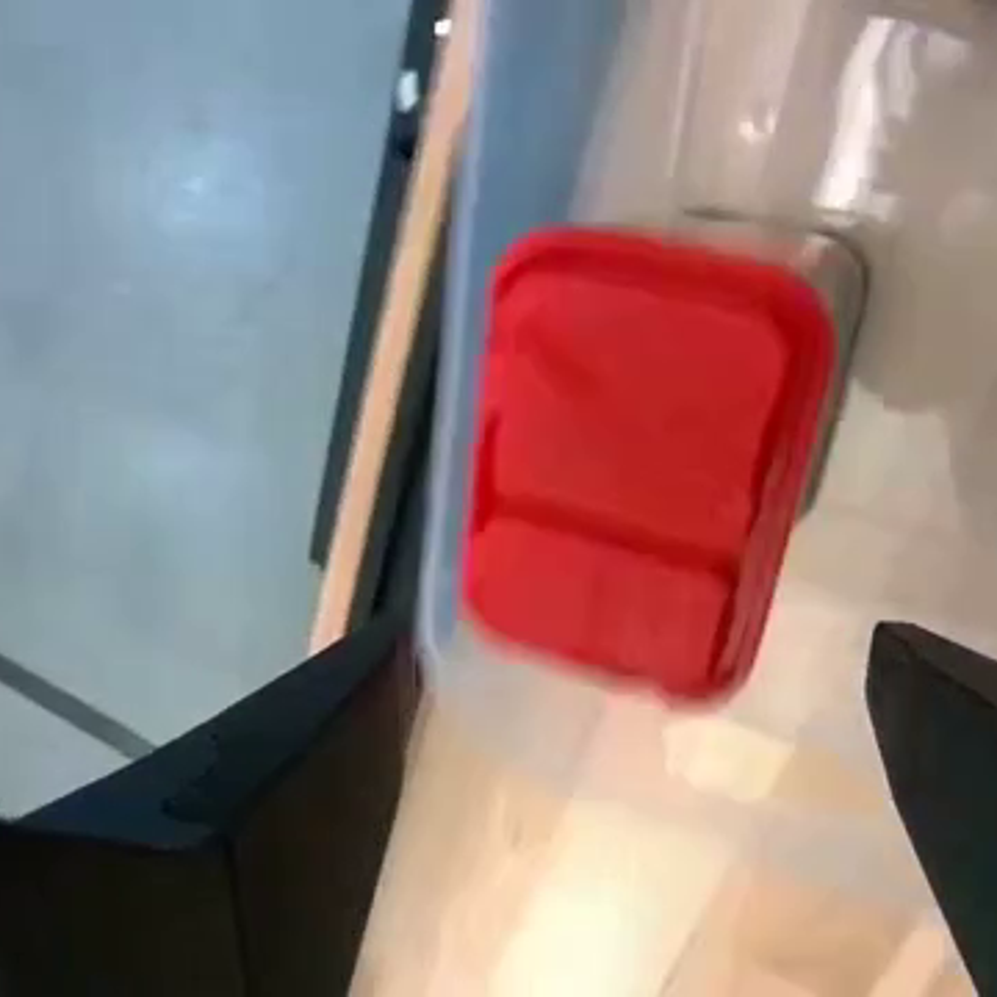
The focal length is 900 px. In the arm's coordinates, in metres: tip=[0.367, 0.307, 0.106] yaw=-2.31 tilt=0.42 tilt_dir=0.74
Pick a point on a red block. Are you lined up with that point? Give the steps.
Red block: at (646, 458)
Spot straight below the gripper: (656, 616)
Gap right in the picture ≈ -0.003 m
Gap up in the picture ≈ 0.022 m
Picture right, in the arm's axes = (cos(yaw), sin(yaw)) = (cos(-2.31), sin(-2.31)) = (-0.674, -0.739)
Picture up, in the arm's axes = (-sin(yaw), cos(yaw)) = (0.739, -0.674)
Move = gap right · picture right + gap up · picture up = -0.003 · (-0.674, -0.739) + 0.022 · (0.739, -0.674) = (0.018, -0.013) m
Goal = tip + move = (0.367, 0.307) + (0.018, -0.013) = (0.385, 0.294) m
Distance to move = √(0.018² + (-0.013)²) = 0.022 m
Lined up (within 0.02 m)? 0.022 ≥ 0.02, so no
